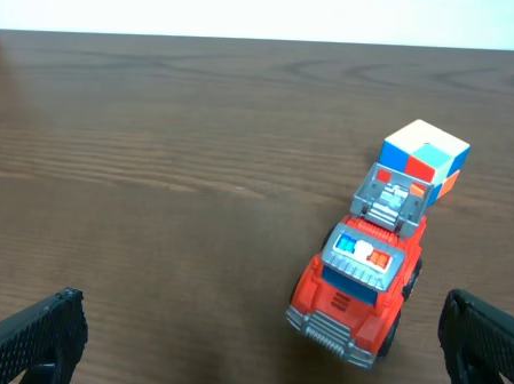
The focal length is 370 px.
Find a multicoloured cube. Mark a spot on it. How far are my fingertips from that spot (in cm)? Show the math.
Where the fingertips would meet: pixel (253, 310), depth ≈ 9.5 cm
Multicoloured cube: pixel (422, 151), depth ≈ 29.4 cm
Ahead = object depth − fingertip depth = 29.4 − 9.5 = 19.9 cm
Right of the fingertips ≈ 13.3 cm
Down from the fingertips ≈ -5.6 cm
Distance = √(ahead² + right² + down²) = √(19.9² + 13.3² + (-5.6)²) = 24.6 cm
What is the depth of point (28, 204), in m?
0.33
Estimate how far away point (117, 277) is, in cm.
27.1
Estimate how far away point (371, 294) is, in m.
0.20
